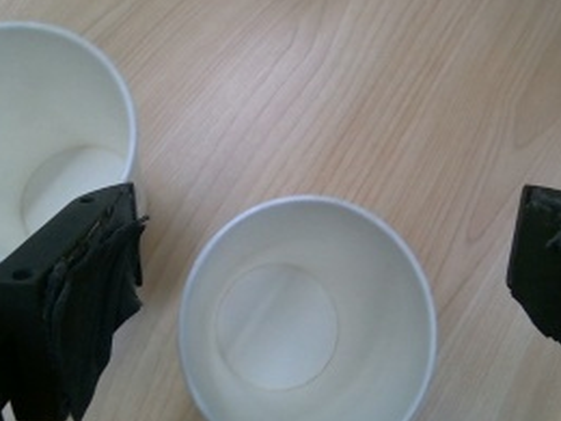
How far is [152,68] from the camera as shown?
0.227 m

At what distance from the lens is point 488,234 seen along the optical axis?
225 mm

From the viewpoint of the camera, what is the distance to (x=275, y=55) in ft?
0.774

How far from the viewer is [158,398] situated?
0.190 meters

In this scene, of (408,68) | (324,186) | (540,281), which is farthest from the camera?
(408,68)

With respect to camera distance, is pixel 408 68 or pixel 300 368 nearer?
pixel 300 368

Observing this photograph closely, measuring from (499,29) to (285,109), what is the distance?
0.131 meters

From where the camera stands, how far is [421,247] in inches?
8.63

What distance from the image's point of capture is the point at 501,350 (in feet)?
0.694

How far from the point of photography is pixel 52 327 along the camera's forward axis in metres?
0.065

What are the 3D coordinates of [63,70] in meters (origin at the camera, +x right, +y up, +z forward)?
(-0.072, 0.047, 0.154)

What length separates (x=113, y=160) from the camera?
0.693 ft

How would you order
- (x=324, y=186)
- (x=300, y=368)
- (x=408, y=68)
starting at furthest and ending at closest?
(x=408, y=68), (x=324, y=186), (x=300, y=368)

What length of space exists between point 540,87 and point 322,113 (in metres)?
0.121

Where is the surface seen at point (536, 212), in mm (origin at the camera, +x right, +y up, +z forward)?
(48, 0, 88)

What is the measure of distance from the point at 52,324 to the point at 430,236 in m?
0.187

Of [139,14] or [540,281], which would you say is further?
[139,14]

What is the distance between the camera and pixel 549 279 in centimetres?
8.7

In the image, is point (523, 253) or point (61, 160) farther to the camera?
point (61, 160)

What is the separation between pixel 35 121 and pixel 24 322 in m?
0.142

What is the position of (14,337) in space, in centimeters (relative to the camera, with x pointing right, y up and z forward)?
(-3.7, -1.8, 6.5)

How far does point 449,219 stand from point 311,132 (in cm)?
7.8

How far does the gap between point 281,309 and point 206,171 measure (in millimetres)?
71
